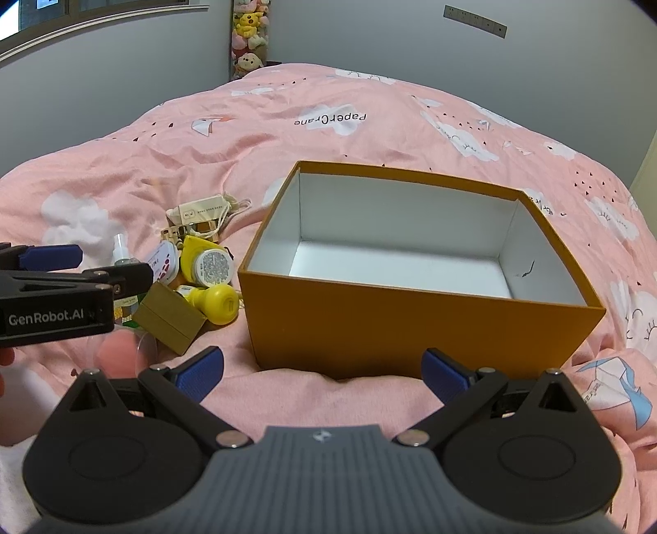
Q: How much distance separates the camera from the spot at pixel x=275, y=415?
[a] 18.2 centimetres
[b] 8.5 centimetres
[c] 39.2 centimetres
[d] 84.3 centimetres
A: a
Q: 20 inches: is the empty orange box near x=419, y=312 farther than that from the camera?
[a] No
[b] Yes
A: a
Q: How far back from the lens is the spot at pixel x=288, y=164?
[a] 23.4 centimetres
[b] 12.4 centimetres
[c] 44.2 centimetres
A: c
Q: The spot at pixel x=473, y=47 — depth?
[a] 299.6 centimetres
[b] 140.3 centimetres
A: b
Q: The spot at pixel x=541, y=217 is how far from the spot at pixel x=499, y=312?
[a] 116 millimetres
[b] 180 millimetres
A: b
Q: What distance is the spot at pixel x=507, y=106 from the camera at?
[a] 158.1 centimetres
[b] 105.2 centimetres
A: a
